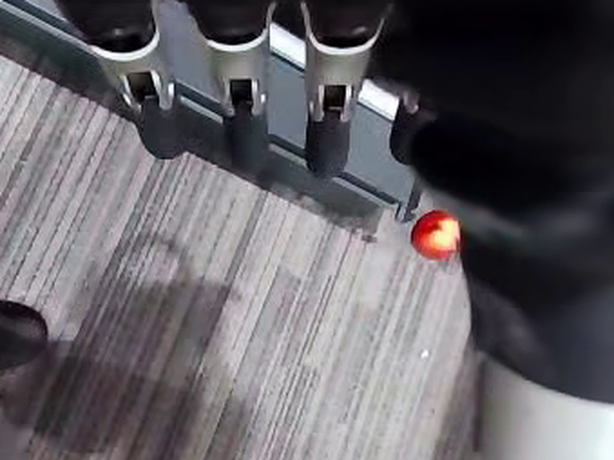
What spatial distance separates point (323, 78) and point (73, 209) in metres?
0.47

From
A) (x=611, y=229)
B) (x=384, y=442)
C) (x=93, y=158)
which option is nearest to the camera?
(x=611, y=229)

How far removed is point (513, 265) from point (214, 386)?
21.07 inches

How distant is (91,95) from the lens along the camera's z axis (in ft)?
1.91

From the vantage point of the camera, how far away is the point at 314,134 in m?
0.18

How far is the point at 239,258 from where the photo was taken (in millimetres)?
599

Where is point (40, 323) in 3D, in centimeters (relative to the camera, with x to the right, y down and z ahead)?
(-26.0, 9.2, 52.7)

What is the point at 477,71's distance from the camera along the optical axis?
6.3cm

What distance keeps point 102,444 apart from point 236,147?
453mm

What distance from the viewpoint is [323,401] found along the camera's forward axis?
601mm

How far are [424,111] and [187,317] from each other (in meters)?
0.53

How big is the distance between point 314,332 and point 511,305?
54.5 cm

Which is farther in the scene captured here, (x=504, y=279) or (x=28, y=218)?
(x=28, y=218)

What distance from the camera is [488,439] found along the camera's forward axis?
0.09 meters

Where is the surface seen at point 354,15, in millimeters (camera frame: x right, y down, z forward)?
(10, -44, 120)

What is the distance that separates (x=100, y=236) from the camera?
0.56 meters

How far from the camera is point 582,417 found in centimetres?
8.1

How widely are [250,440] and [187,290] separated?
0.18m

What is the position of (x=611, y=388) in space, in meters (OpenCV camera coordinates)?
(0.044, 0.023, 0.077)

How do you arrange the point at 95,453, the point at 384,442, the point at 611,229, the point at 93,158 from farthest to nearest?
the point at 384,442, the point at 93,158, the point at 95,453, the point at 611,229

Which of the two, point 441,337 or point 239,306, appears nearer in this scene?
point 239,306

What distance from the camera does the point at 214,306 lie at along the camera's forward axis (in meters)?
0.58
